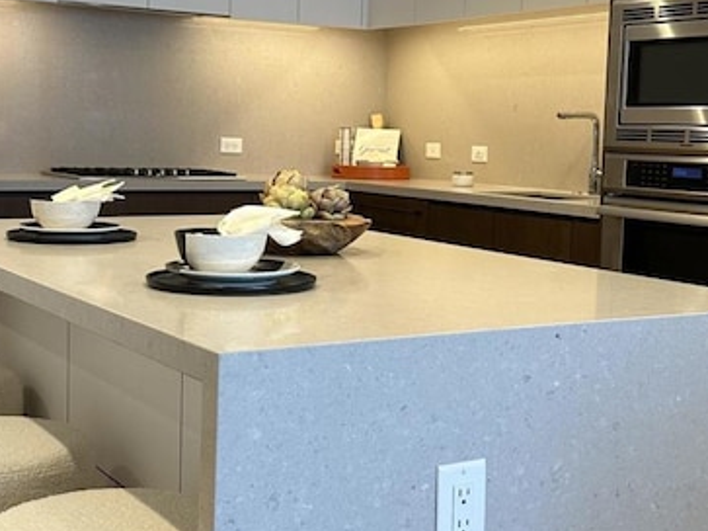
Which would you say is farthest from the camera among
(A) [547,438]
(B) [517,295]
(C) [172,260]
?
(C) [172,260]

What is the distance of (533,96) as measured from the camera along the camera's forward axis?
5073mm

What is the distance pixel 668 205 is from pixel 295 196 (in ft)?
6.03

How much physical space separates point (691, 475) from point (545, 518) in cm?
28

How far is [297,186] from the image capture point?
87.9 inches

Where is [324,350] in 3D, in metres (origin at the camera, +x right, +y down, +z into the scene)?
(-0.03, 0.09, 1.24)

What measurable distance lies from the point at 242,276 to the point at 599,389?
0.54m

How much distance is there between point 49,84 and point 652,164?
281 cm

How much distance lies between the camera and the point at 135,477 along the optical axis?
2183mm

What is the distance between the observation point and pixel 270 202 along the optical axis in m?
2.24

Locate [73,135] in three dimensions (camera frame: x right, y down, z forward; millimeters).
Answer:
(-1302, -602, 5199)

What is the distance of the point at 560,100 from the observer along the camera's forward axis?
4921mm

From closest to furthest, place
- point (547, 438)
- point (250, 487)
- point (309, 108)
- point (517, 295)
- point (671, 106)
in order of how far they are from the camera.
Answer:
point (250, 487), point (547, 438), point (517, 295), point (671, 106), point (309, 108)

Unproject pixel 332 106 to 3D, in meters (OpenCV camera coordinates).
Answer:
(-0.11, -0.84, 5.92)

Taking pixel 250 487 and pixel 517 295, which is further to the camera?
pixel 517 295

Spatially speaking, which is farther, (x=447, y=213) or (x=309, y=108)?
(x=309, y=108)

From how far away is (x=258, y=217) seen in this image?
1752 millimetres

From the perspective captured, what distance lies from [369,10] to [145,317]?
14.2 ft

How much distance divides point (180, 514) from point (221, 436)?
1.44ft

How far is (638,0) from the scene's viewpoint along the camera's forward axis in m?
3.73

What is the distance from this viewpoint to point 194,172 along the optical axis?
5.27 m

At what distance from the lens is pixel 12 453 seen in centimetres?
191

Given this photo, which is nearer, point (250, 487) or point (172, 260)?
point (250, 487)
